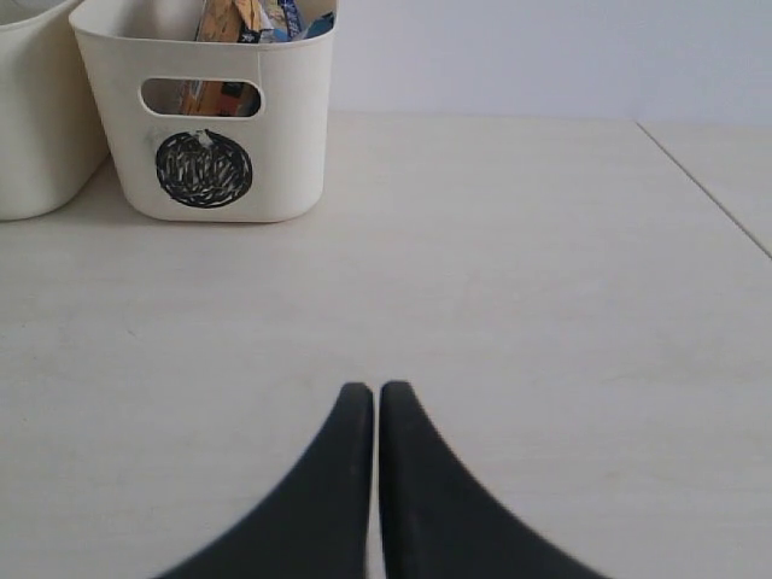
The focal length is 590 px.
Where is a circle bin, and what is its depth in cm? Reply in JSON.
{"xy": [300, 144], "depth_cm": 44.2}
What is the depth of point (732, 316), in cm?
42.1
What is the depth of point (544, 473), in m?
0.308
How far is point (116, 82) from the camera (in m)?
0.388
